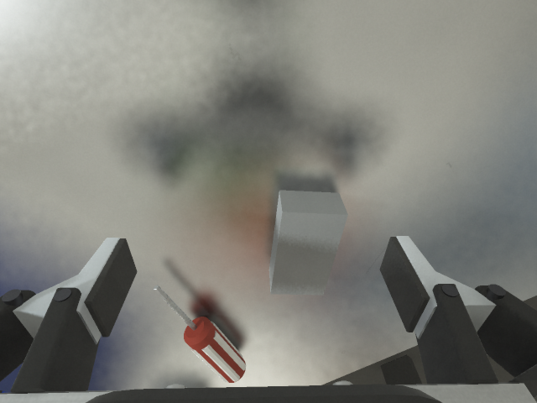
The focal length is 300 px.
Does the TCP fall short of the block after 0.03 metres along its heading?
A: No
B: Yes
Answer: A
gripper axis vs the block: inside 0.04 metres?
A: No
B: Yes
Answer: B
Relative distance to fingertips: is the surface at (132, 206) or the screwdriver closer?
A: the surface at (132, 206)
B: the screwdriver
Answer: A
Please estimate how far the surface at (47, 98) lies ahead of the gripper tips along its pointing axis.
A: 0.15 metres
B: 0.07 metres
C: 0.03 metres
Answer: C
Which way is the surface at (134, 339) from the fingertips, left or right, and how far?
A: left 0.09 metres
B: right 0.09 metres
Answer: A
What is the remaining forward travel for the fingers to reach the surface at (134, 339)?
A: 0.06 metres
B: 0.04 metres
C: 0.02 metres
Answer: B
